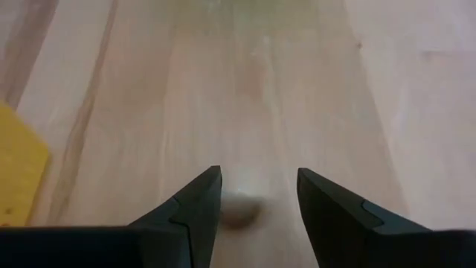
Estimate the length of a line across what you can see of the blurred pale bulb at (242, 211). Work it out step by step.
Physical size ≈ 2.0 cm
Edges: (241, 230), (244, 193)
Size in the image = sqrt((244 - 241)^2 + (230 - 193)^2) = 37 px
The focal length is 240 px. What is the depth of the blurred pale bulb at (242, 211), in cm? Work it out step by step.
Depth = focal length * physical size / size in the image = 240 * 2.0 / 37 = 13.0 cm
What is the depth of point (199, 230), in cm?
6.8
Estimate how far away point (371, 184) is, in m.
0.140
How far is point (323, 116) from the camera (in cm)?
15.7
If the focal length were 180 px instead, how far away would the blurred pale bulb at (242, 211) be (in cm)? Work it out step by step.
Depth = focal length * physical size / size in the image = 180 * 2.0 / 37 = 9.7 cm
